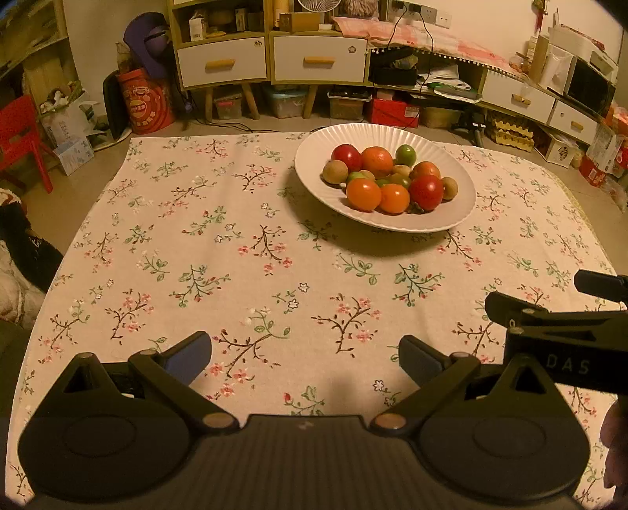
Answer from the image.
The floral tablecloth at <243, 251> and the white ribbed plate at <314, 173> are 11 cm apart.
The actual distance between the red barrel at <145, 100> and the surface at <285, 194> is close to 121 cm.
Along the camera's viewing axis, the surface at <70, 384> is 6 cm out.
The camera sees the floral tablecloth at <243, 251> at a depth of 28 cm.
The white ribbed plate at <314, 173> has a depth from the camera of 30 cm.
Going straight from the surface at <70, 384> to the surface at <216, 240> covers 23 cm.
